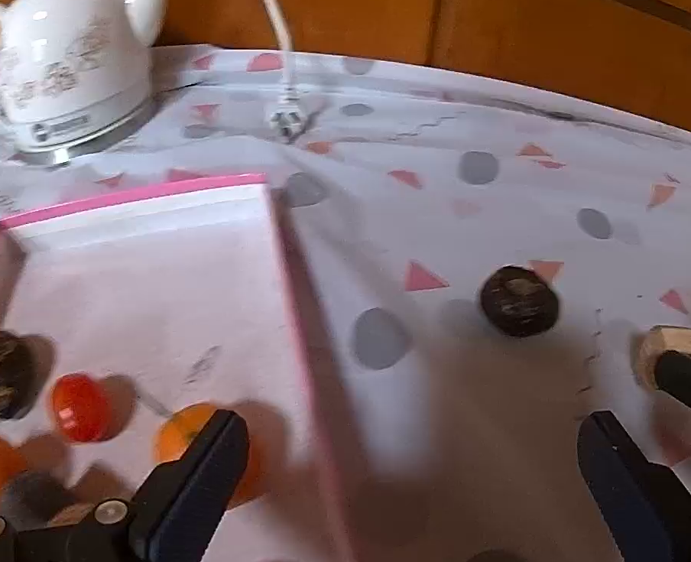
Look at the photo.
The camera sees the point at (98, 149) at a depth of 36 cm.
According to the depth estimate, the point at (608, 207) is 33 cm from the camera.
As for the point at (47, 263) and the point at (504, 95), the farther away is the point at (504, 95).
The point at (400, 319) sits 23 cm from the camera.
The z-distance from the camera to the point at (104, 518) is 7 cm.
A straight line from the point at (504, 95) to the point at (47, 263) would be 43 cm long.
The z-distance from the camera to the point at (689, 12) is 34 cm.
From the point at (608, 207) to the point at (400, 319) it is 23 cm.
